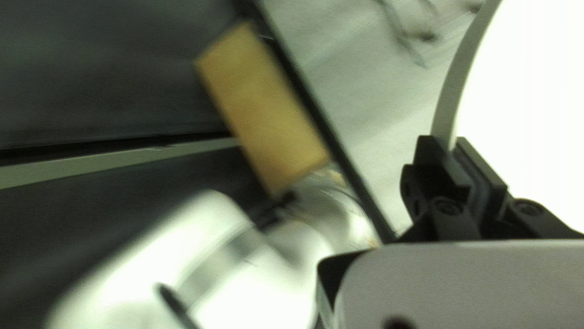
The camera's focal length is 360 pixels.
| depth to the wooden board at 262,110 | 26.2in |
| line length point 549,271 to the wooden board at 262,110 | 24.2in |
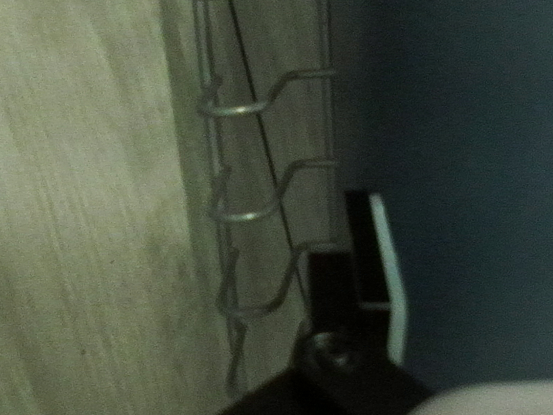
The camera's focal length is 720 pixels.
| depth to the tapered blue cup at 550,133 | 4.7in |
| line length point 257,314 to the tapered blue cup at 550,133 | 5.8in |
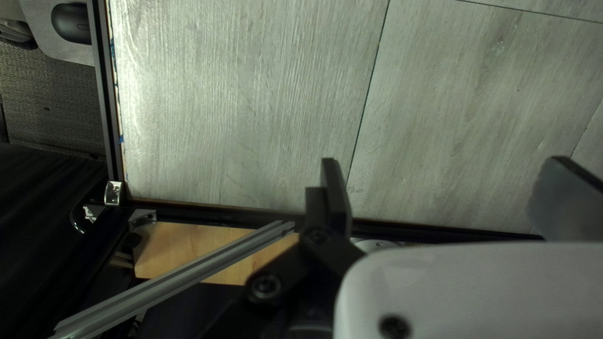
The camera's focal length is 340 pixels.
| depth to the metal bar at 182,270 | 15.1in |
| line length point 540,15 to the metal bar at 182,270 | 19.8in |
